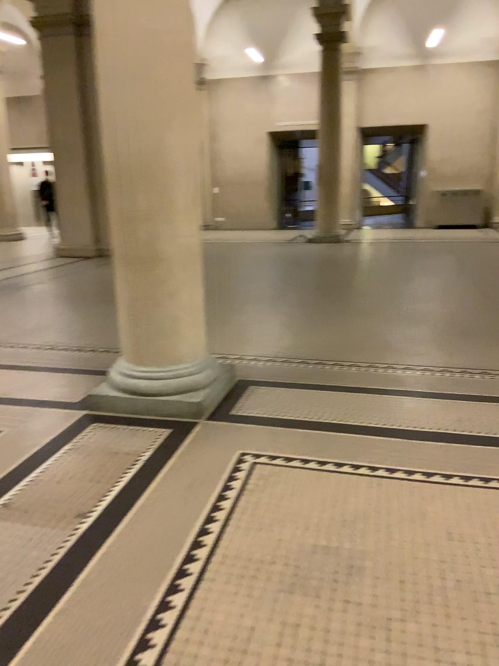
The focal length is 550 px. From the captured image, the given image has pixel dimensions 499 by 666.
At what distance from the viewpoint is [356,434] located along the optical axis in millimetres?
2953

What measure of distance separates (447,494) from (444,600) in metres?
0.65

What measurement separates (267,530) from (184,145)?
2011mm

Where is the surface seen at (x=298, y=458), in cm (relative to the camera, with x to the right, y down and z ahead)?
(25, 65, 272)

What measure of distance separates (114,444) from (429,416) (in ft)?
5.71

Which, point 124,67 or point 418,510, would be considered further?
point 124,67

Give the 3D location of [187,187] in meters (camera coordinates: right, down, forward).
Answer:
(-0.34, -0.76, 3.06)

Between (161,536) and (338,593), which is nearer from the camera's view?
(338,593)

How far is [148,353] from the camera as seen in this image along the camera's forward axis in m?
3.24

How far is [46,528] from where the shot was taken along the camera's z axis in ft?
7.21

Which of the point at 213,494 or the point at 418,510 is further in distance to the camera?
the point at 213,494

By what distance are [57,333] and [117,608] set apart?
137 inches

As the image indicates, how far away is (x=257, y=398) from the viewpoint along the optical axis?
349 cm

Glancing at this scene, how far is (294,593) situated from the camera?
182cm

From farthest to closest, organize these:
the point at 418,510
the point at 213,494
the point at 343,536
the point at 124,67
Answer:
the point at 124,67 → the point at 213,494 → the point at 418,510 → the point at 343,536

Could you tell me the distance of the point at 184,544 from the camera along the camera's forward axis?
6.84 feet

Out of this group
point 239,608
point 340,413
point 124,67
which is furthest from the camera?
point 340,413

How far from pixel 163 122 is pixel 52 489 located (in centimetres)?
191

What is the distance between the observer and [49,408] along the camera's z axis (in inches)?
133

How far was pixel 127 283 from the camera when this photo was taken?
3.18m

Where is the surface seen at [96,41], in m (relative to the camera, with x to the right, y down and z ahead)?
(-0.80, -1.50, 2.92)

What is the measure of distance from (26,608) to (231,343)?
3.01 meters

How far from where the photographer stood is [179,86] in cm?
291
